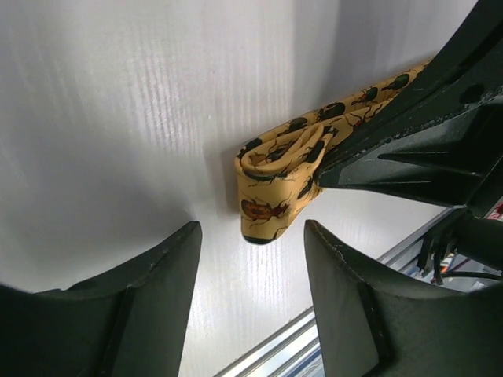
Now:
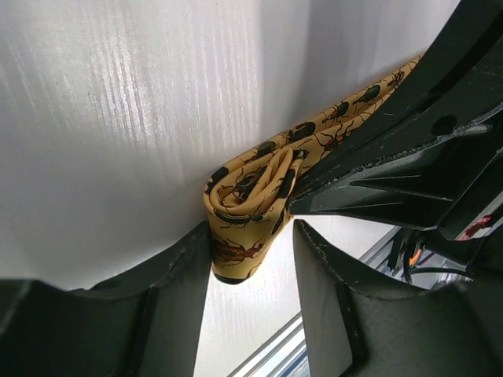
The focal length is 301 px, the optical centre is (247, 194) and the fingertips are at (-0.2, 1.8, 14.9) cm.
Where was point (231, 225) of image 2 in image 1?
[259, 182]
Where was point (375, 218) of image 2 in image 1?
[402, 194]
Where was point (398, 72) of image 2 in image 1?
[427, 63]
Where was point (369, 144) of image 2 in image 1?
[398, 117]
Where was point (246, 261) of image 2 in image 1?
[272, 220]
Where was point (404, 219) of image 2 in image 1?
[433, 197]
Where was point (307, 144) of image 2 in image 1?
[337, 122]
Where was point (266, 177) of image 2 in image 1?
[297, 146]
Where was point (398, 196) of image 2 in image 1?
[426, 174]
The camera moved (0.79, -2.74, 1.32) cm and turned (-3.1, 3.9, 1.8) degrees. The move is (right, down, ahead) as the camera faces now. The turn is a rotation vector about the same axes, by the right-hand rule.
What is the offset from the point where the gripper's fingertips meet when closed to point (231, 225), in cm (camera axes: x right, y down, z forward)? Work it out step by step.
In image 1: (259, 182)
Lens distortion: small
With the camera's turn undone = (259, 182) rotated by (3.1, -3.9, -1.8) degrees = (238, 166)
Parallax in y = 166 - 225 = -59 px
Pixels from centre = 166 - 194 = -28 px
Depth = (focal length * move down - pixels from centre * move ahead) / parallax = (301 * (-2.74) - (-28) * 1.32) / (-59) = (-824.74 - (-36.96)) / (-59) = -787.78 / (-59) = 13.4 cm
Right of the camera = (x - centre x) * depth / focal length = (231 - 247) * 13.4 / 301 = -0.7 cm
Down from the camera = (y - centre y) * depth / focal length = (225 - 194) * 13.4 / 301 = 1.4 cm
From the fingertips = (right, down, depth) - fingertips = (-0.7, 1.4, 13.4) - (-0.2, 1.8, 14.9) = (-0.5, -0.4, -1.5) cm
Between the fingers? maybe
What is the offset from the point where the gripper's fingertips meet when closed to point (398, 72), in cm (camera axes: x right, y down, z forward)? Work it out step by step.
In image 1: (427, 63)
Lens distortion: small
With the camera's turn undone = (427, 63) rotated by (3.1, -3.9, -1.8) degrees = (400, 43)
Parallax in y = 43 - 72 = -29 px
Pixels from centre = 43 - 194 = -151 px
Depth = (focal length * move down - pixels from centre * move ahead) / parallax = (301 * (-2.74) - (-151) * 1.32) / (-29) = (-824.74 - (-199.32)) / (-29) = -625.42 / (-29) = 21.6 cm
Right of the camera ≈ 11.1 cm
Down from the camera ≈ -9.0 cm
From the fingertips = (right, down, depth) - fingertips = (11.1, -9.0, 21.6) - (-0.2, 1.8, 14.9) = (11.3, -10.8, 6.7) cm
Between the fingers? no
